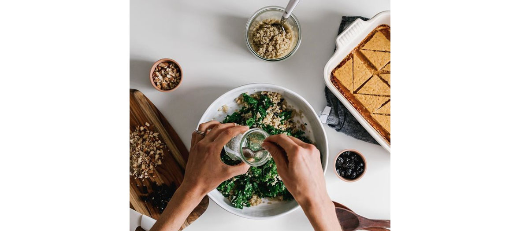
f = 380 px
In the real scene, the gray linen napkin seen at (x=339, y=109) and the white ceramic mixing bowl seen at (x=310, y=132) are separated by 9 centimetres, point to point.
In reality, the white ceramic mixing bowl seen at (x=310, y=132) is 30 centimetres wide.
The camera sees the white baking dish seen at (x=343, y=51) at a depth of 86 centimetres.
